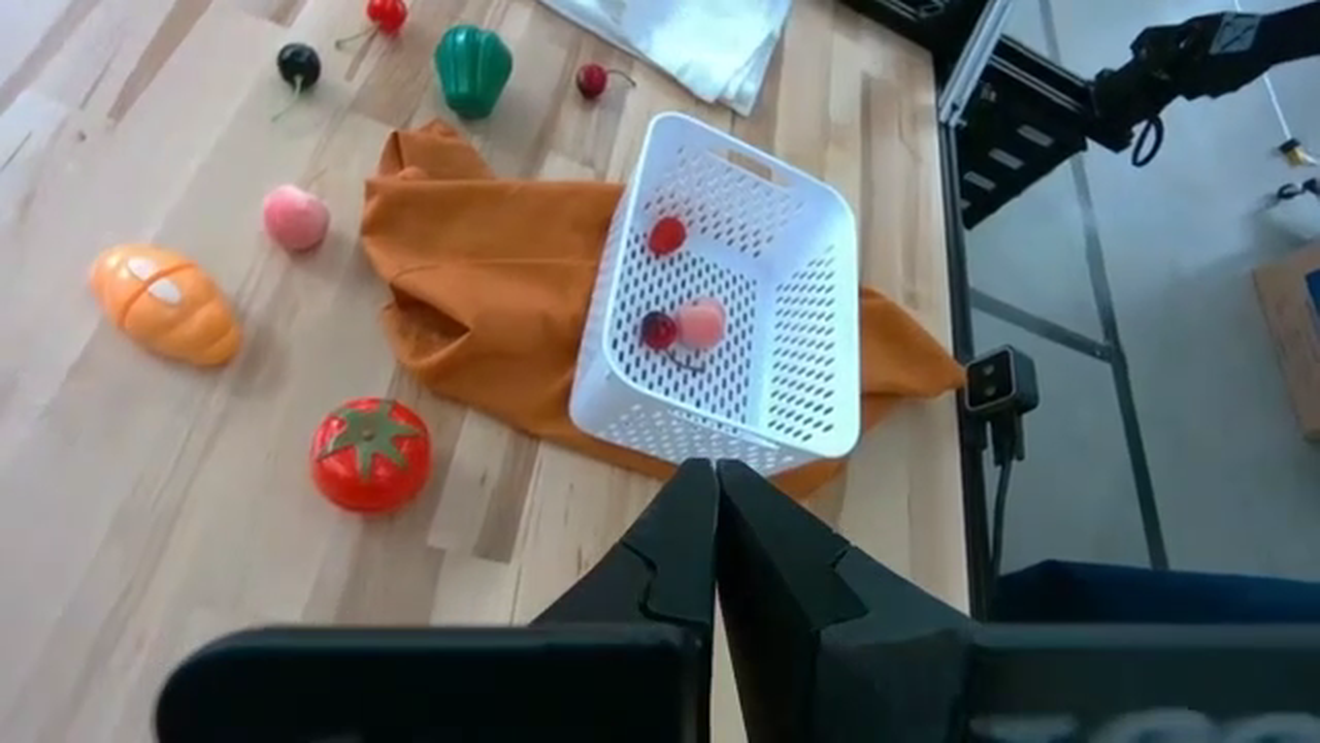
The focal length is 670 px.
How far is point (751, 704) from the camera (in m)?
0.08
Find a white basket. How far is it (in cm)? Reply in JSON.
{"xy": [776, 364], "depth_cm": 45.0}
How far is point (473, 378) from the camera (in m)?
0.37
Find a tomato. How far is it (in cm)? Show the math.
Location: (374, 436)
Edge pixels: (371, 399), (371, 512)
Apparent size = 512 - 399 = 113 px
Physical size: about 5.3 cm
Distance = focal length * physical size / apparent size = 670 * 5.3 / 113 = 31.4 cm
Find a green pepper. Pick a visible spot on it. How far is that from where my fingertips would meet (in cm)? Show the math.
Where the fingertips would meet: pixel (726, 494), depth: about 11.0 cm
Green pepper: pixel (475, 60), depth: about 42.7 cm
Ahead = object depth - fingertip depth = 42.7 - 11.0 = 31.7 cm
Right of the fingertips: about -13.1 cm
Down from the fingertips: about -22.3 cm
Straight-line distance = sqrt(ahead^2 + right^2 + down^2) = sqrt(31.7^2 + (-13.1)^2 + (-22.3)^2) = 40.9 cm
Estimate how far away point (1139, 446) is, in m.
2.08
